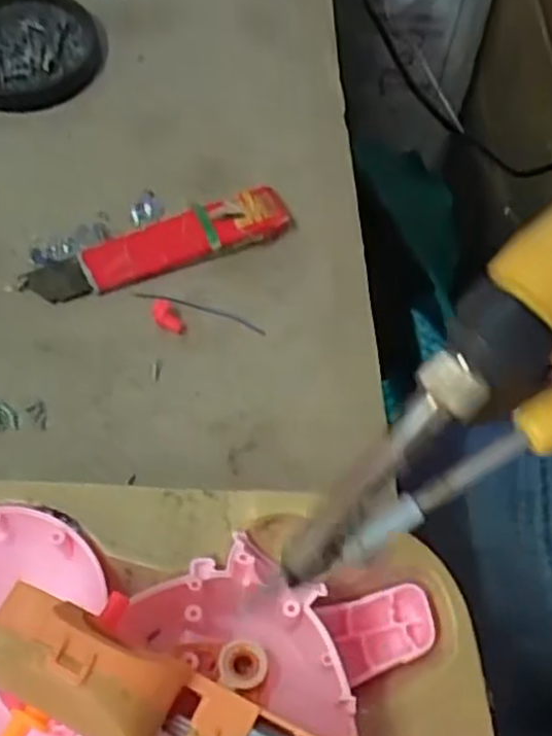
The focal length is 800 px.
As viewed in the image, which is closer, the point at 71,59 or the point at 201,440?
the point at 201,440

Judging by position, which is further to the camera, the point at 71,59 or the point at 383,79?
the point at 383,79

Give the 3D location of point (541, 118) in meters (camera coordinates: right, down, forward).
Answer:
(0.246, -0.228, 0.792)

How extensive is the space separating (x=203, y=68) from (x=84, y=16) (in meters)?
0.06

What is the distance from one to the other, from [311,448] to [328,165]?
0.435ft

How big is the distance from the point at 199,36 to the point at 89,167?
3.41 inches

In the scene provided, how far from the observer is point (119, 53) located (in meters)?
0.38

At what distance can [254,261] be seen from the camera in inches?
12.88

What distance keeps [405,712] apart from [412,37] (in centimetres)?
70.8

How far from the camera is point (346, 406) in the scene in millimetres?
290

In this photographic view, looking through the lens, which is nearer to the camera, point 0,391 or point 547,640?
point 0,391

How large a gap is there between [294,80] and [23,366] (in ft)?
0.59

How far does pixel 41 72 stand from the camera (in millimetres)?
364

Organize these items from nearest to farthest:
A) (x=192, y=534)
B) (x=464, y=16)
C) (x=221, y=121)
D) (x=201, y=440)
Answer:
1. (x=192, y=534)
2. (x=201, y=440)
3. (x=221, y=121)
4. (x=464, y=16)

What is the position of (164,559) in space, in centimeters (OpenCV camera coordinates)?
(-3.0, 5.2, 21.3)

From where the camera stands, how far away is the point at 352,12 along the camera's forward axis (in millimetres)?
730

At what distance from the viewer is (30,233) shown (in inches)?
12.89

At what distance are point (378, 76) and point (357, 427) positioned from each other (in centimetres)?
62.0

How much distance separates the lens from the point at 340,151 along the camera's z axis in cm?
35.6

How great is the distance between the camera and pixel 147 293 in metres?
0.32

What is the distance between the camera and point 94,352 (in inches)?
11.79

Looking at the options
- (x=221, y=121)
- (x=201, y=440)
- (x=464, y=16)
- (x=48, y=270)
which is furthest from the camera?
(x=464, y=16)

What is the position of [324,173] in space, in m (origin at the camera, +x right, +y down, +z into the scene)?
(0.020, -0.080, 0.350)
